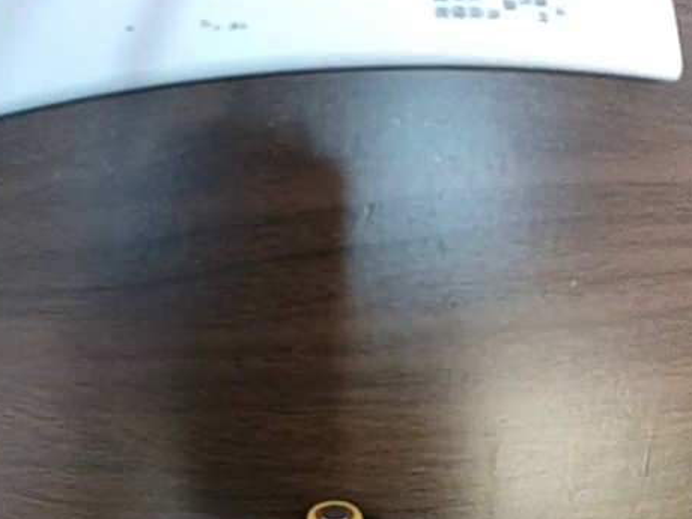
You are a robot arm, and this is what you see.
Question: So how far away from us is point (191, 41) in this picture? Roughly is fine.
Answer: 79 mm

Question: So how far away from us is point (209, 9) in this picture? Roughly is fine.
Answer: 79 mm

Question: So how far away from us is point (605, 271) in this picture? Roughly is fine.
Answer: 86 mm

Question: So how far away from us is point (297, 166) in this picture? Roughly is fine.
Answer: 84 mm

